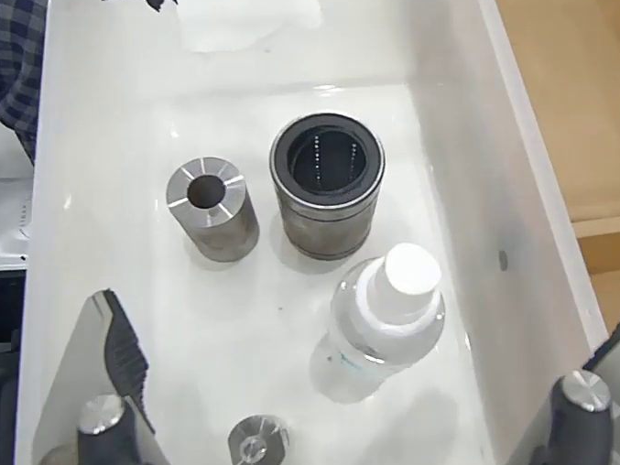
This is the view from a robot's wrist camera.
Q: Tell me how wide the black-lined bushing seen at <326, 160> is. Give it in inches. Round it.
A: Roughly 2 in.
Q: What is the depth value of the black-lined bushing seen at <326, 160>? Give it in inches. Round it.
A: 9 in from the camera.
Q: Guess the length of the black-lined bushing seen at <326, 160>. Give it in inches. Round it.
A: Estimated 3 in.
